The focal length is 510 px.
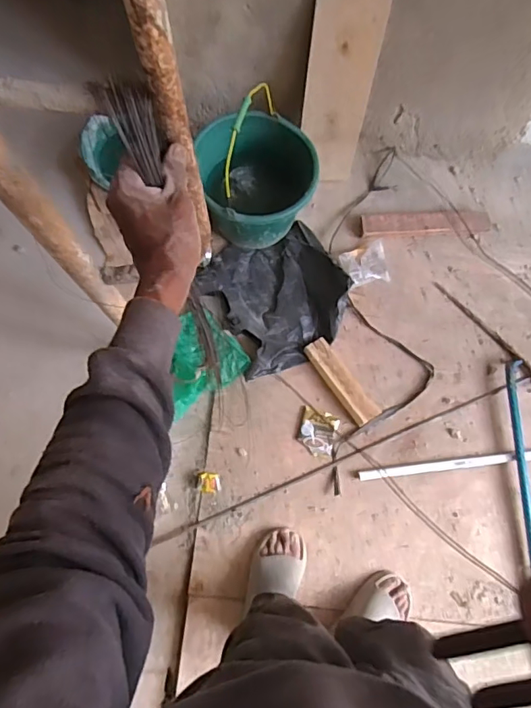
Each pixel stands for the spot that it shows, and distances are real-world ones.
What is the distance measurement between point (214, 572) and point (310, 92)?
3.662 ft

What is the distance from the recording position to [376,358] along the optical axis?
1.291m

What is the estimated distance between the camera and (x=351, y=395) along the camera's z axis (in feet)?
4.027

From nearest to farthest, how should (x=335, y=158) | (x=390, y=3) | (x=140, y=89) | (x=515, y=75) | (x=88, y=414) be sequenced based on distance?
(x=88, y=414)
(x=140, y=89)
(x=390, y=3)
(x=515, y=75)
(x=335, y=158)

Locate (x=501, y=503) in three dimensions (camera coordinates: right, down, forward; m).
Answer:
(0.555, 0.352, 1.205)

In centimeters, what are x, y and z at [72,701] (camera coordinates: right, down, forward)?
(-7.8, 14.1, 21.1)

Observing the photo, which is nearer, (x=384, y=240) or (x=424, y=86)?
(x=424, y=86)

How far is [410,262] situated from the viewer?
4.433ft

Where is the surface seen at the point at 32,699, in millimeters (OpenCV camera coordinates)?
(-91, 134, 202)

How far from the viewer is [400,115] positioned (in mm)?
1301

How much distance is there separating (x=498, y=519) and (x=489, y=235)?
717 mm

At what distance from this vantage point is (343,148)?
1299 millimetres

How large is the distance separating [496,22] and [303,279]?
66.7 centimetres

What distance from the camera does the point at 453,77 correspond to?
3.846 feet

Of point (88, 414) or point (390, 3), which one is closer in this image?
point (88, 414)

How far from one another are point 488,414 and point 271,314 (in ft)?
1.941

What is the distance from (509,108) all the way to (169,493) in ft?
4.027

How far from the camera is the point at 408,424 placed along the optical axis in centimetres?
125.7

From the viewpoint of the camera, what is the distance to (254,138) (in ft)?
4.060

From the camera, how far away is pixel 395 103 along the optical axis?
4.158ft

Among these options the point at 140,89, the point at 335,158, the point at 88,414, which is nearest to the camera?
the point at 88,414

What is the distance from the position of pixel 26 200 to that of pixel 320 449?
88.2 cm

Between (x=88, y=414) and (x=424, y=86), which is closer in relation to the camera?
(x=88, y=414)
